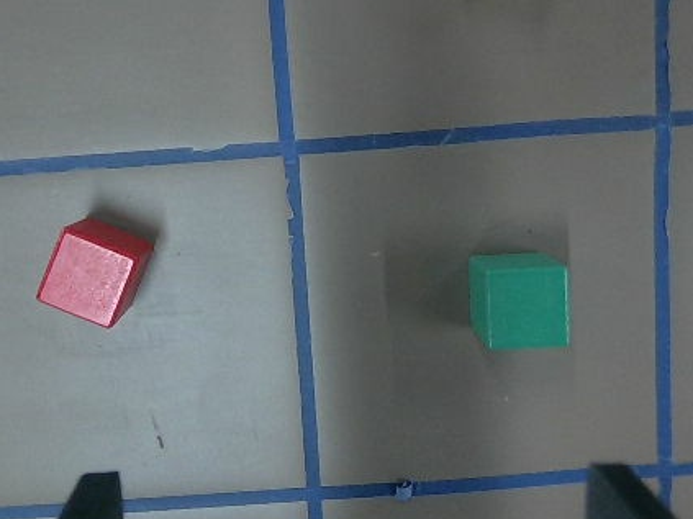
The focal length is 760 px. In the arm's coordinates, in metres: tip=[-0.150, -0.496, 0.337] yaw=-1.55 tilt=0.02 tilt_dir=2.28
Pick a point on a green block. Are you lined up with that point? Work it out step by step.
Green block: at (520, 290)
Spot straight below the gripper: (317, 237)
Error right in the picture: about 0.121 m
Error up in the picture: about -0.027 m
Picture right, in the arm's axes = (cos(yaw), sin(yaw)) = (cos(-1.55), sin(-1.55)) = (0.021, -1.000)
Picture up, in the arm's axes = (-sin(yaw), cos(yaw)) = (1.000, 0.021)
Move = error right * picture right + error up * picture up = 0.121 * (0.021, -1.000) + (-0.027) * (1.000, 0.021) = (-0.024, -0.122) m
New position = tip + move = (-0.150, -0.496) + (-0.024, -0.122) = (-0.174, -0.618) m
Length of the move = sqrt((-0.024)^2 + (-0.122)^2) = 0.124 m
Lined up (within 0.02 m)? 0.124 >= 0.02, so no
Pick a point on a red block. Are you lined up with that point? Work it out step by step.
Red block: at (97, 266)
Spot straight below the gripper: (317, 237)
Error right in the picture: about -0.133 m
Error up in the picture: about -0.009 m
Picture right, in the arm's axes = (cos(yaw), sin(yaw)) = (cos(-1.55), sin(-1.55)) = (0.021, -1.000)
Picture up, in the arm's axes = (-sin(yaw), cos(yaw)) = (1.000, 0.021)
Move = error right * picture right + error up * picture up = -0.133 * (0.021, -1.000) + (-0.009) * (1.000, 0.021) = (-0.012, 0.133) m
New position = tip + move = (-0.150, -0.496) + (-0.012, 0.133) = (-0.162, -0.363) m
Length of the move = sqrt((-0.012)^2 + 0.133^2) = 0.134 m
Lined up (within 0.02 m)? 0.134 >= 0.02, so no
